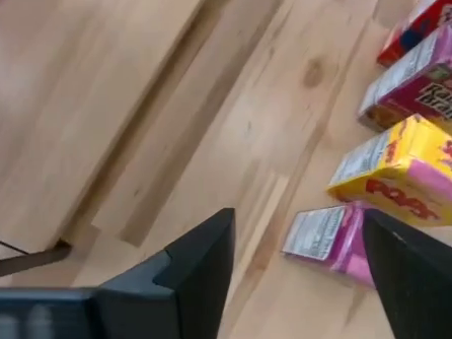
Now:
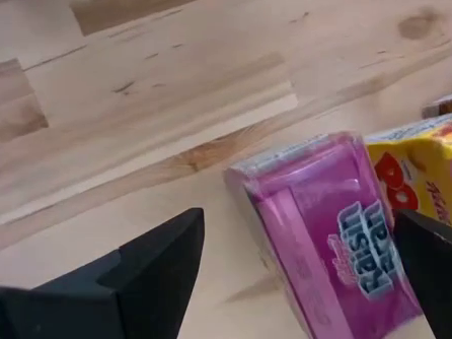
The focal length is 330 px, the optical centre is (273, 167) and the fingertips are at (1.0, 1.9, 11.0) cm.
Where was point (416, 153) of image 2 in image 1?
[385, 174]
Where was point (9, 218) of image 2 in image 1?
out of view
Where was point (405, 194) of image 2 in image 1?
[395, 191]
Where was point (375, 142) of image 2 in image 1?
[357, 177]
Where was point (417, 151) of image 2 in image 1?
[384, 173]
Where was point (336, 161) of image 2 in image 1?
[361, 222]
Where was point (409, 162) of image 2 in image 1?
[385, 178]
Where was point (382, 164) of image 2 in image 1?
[369, 184]
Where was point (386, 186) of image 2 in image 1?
[381, 192]
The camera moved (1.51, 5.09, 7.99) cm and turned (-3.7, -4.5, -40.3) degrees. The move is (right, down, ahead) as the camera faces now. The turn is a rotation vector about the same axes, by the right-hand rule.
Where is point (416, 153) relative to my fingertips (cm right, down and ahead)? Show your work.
Match in image 1: (385, 174)
Lens distortion: small
With the camera's turn undone = (385, 174) rotated by (3.7, 4.5, 40.3) degrees = (387, 235)
Parallax in y = 235 - 153 = 82 px
Pixels from centre = 235 - 167 = 68 px
Depth = (focal length * move down - pixels from centre * move ahead) / parallax = (330 * 5.09 - 68 * 7.99) / 82 = (1679.7 - 543.32) / 82 = 1136.38 / 82 = 13.9 cm
Right of the camera = (x - centre x) * depth / focal length = (416 - 273) * 13.9 / 330 = 6.0 cm
Down from the camera = (y - centre y) * depth / focal length = (153 - 167) * 13.9 / 330 = -0.6 cm
From the fingertips = (right, down, depth) - fingertips = (6.0, -0.6, 13.9) - (1.0, 1.9, 11.0) = (5.0, -2.5, 2.9) cm
Would closing now pinch that exact spot? no
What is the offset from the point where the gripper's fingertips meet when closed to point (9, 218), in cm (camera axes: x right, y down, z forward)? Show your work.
Match in image 1: out of view, so can't triangulate
Depth: about 19.6 cm
Right of the camera: about -15.9 cm
Down from the camera: about 3.1 cm
From the fingertips = (right, down, depth) - fingertips = (-15.9, 3.1, 19.6) - (1.0, 1.9, 11.0) = (-16.9, 1.2, 8.6) cm
Would closing now pinch that exact spot? no
